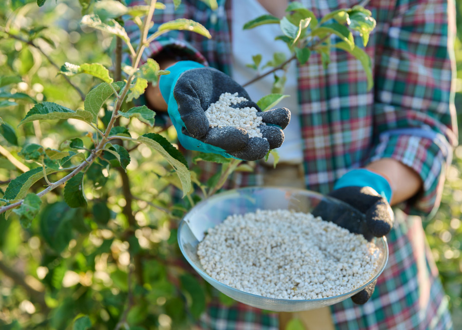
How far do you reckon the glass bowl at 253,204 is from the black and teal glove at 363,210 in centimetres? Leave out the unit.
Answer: 13.2
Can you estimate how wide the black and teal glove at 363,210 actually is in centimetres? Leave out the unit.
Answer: 9.4
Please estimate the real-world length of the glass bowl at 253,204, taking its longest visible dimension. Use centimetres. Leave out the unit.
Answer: 24.3
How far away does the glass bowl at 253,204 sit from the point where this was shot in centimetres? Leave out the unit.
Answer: 69.8
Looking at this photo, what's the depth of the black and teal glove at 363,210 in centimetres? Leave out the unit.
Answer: 67.0
